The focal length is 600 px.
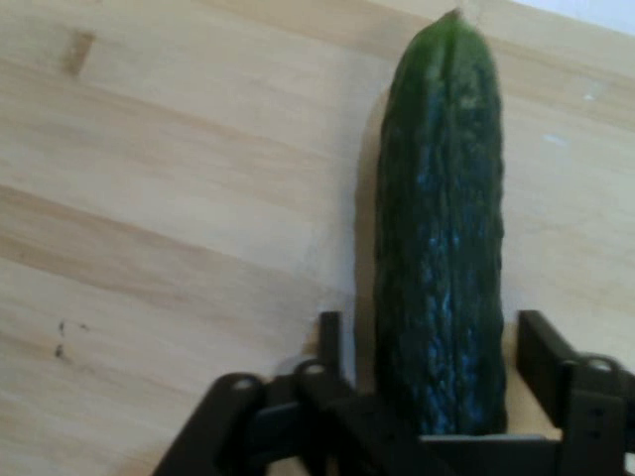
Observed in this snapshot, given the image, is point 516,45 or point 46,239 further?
point 516,45

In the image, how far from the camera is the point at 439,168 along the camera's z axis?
6.79 inches

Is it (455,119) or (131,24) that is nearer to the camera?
(455,119)

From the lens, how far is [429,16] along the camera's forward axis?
252 millimetres

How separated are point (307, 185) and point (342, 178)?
1.4 cm

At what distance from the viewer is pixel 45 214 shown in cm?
21.9

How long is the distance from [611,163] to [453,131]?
0.309 feet

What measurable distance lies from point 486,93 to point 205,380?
0.130 meters

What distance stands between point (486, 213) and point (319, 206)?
2.80 inches

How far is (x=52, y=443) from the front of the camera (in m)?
0.197

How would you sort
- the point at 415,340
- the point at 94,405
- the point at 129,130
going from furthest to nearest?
the point at 129,130, the point at 94,405, the point at 415,340

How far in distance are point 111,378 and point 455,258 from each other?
12.1cm

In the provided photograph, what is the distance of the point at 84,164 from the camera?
8.89 inches

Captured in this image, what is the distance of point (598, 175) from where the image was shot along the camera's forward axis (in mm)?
232

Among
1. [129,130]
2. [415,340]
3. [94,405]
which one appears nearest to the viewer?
[415,340]

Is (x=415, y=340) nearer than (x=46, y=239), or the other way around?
(x=415, y=340)

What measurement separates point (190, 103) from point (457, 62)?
107 mm

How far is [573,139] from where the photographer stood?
0.235m

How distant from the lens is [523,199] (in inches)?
8.92

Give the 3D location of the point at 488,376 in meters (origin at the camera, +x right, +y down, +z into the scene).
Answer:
(0.045, 0.037, 0.161)

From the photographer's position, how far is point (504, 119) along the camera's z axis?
236 millimetres

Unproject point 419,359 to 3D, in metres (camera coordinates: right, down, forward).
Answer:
(0.027, 0.033, 0.162)

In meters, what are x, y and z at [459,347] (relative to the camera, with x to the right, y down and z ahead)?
(0.038, 0.029, 0.160)
